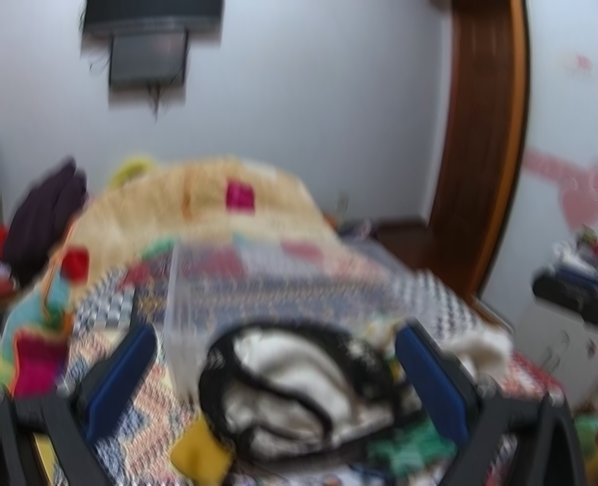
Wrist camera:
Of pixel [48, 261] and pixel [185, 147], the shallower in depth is pixel [48, 261].
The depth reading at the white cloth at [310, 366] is 0.174 m.
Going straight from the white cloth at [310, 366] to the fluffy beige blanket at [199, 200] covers 0.633 m.
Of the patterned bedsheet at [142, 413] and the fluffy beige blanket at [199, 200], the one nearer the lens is the patterned bedsheet.
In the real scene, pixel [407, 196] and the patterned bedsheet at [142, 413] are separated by 2.339 m, point to point.
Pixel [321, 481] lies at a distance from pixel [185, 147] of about 1.558 m.
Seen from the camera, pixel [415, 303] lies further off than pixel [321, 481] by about 0.145 m.
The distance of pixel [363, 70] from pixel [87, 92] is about 1.639 m.
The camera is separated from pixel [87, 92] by 1.037 m.
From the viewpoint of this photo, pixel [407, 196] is 2.226 m away.
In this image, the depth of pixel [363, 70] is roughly 1.611 m.
